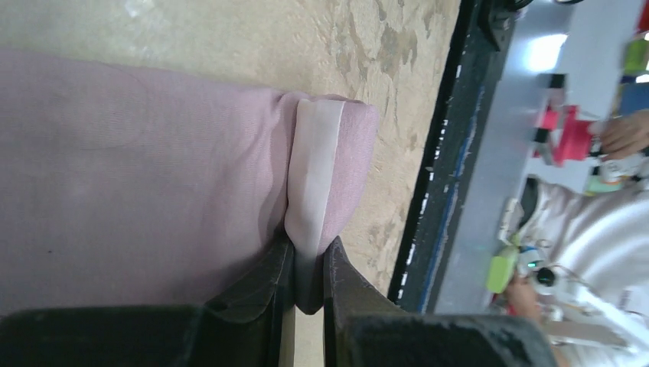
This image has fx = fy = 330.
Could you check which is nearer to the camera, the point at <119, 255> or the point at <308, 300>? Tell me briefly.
Pretty sure it's the point at <119, 255>.

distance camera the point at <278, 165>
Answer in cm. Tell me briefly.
The depth is 12.8cm.

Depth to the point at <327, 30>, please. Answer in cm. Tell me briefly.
14.5cm, roughly.

